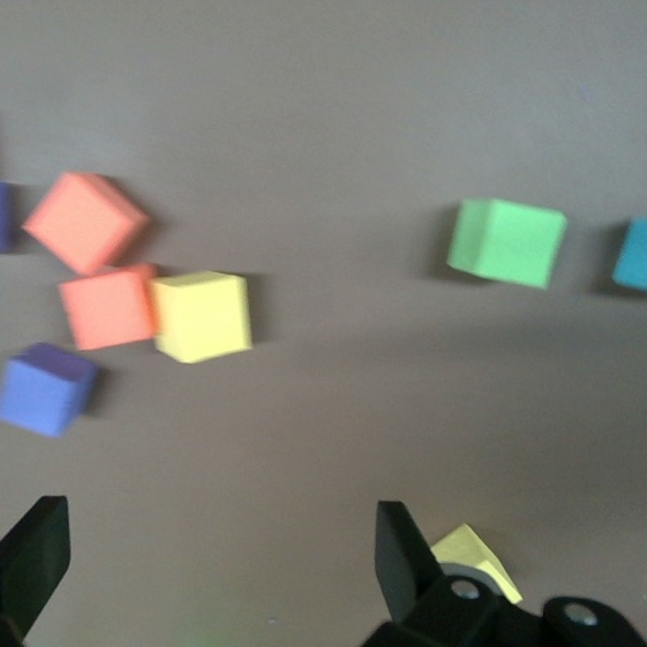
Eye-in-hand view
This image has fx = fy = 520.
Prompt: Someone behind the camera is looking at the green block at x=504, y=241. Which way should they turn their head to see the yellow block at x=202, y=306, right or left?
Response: left

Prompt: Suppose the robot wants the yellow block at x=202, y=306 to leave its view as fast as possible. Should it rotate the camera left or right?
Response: right

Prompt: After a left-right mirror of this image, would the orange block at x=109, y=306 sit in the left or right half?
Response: right

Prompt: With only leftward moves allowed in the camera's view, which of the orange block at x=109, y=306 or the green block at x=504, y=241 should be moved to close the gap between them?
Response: the green block

